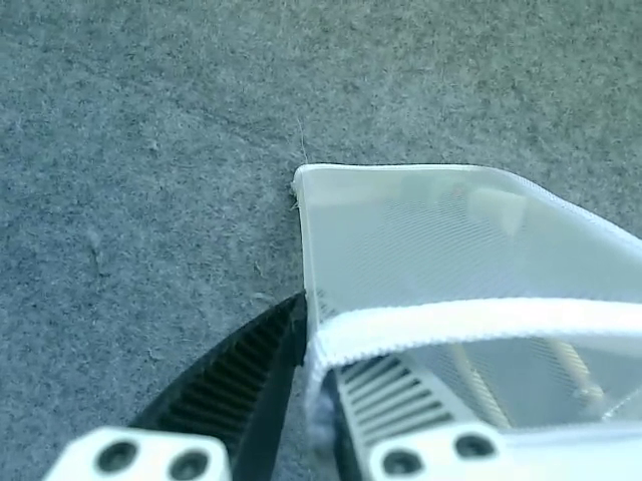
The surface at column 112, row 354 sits 11 in from the camera.
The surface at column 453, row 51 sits 12 in from the camera.
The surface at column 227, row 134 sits 11 in from the camera.
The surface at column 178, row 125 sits 11 in from the camera.
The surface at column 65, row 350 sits 11 in from the camera.
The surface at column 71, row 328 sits 11 in from the camera.
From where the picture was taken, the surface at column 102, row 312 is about 11 in away.
